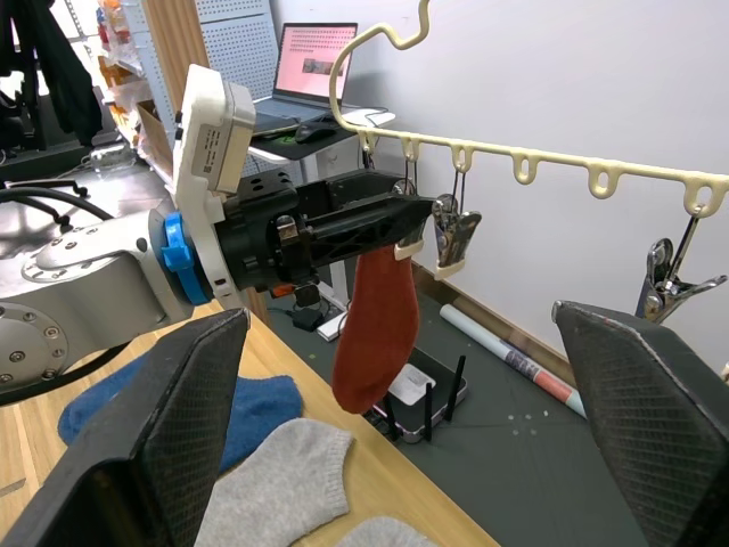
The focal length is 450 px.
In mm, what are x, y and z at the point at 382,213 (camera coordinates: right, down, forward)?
(8, -29, 224)

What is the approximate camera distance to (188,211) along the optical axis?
0.20 metres

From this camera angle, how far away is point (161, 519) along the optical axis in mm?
63

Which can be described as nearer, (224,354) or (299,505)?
(224,354)

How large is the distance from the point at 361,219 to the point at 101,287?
0.13 m

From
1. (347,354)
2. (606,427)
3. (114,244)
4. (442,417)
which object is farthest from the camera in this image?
(442,417)

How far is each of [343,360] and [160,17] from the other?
351mm

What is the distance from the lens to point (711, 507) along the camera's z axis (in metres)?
0.06

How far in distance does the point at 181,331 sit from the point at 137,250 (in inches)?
5.78

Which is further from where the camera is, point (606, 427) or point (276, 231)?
point (276, 231)

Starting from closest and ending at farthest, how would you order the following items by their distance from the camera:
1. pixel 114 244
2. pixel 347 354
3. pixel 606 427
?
pixel 606 427 < pixel 114 244 < pixel 347 354

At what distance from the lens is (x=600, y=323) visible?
0.09 meters

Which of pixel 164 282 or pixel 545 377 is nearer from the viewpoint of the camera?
pixel 164 282

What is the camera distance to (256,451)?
1.207 feet

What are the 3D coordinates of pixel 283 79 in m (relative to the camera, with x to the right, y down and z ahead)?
(-0.274, -0.637, 1.466)

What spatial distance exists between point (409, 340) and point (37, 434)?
0.36 meters

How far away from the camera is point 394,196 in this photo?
231 millimetres

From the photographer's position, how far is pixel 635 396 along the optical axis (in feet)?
0.25

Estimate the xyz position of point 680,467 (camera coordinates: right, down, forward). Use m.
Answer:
(0.047, 0.029, 0.065)

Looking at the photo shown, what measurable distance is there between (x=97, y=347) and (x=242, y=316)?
16.1 cm

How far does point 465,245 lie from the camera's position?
0.787 ft

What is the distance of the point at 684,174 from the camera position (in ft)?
0.51

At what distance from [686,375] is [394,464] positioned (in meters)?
0.32
